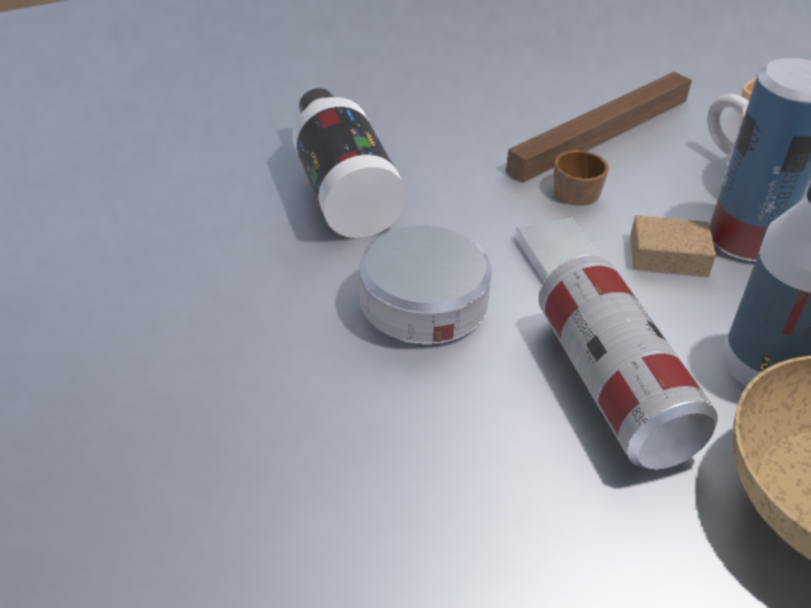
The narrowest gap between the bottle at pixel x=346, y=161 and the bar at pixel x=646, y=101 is 100 mm.
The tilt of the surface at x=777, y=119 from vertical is 0°.
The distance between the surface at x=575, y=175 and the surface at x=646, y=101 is 113 mm.
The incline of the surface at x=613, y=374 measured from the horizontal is 52°.
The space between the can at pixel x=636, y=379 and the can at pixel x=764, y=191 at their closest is 111 mm.
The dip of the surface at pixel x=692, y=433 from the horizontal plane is 90°.
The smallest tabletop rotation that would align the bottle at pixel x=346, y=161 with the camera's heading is 20°.
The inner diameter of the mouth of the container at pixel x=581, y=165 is 35 mm.
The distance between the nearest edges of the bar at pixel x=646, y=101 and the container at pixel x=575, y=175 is 14 mm.
